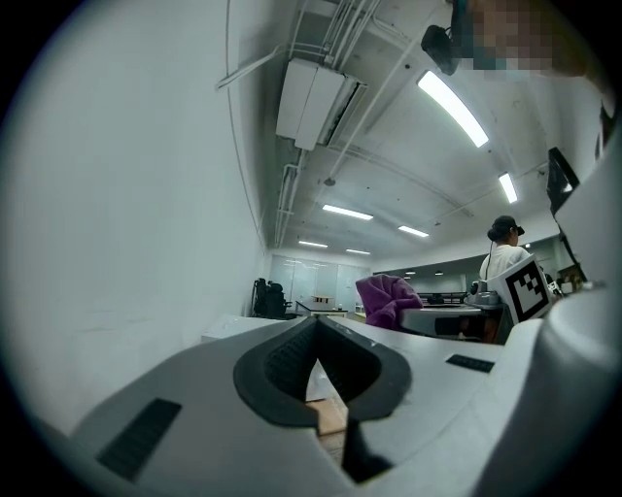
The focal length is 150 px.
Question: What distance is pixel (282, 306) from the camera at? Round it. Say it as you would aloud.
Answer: two hundred seventy centimetres

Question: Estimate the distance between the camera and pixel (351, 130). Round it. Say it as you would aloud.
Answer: one hundred ninety-two centimetres

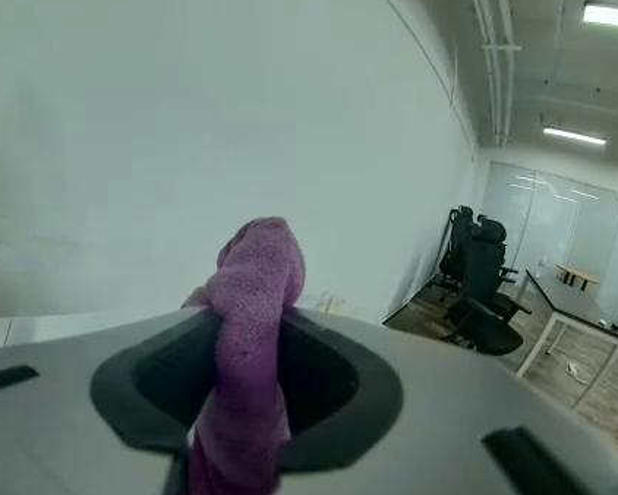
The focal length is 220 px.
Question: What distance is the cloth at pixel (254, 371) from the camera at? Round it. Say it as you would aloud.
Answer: nine centimetres

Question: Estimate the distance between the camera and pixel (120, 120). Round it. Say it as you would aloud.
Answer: twenty-seven centimetres

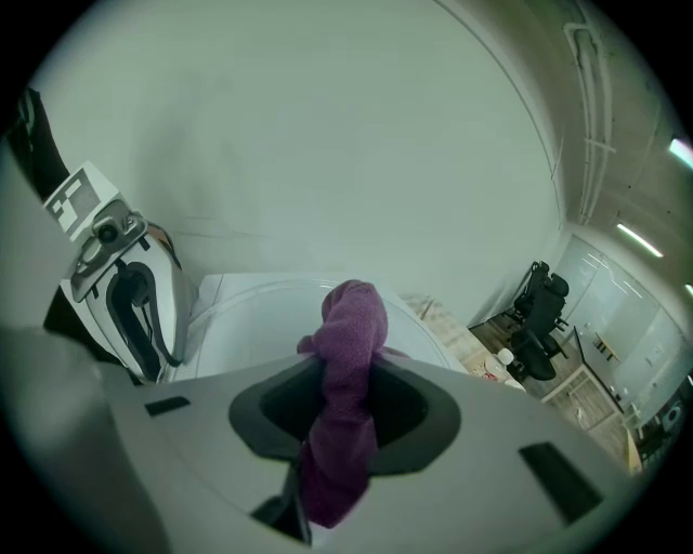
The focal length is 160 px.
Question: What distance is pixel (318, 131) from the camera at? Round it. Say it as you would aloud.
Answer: thirty-six centimetres

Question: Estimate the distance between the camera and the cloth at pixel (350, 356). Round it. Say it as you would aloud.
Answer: eight centimetres

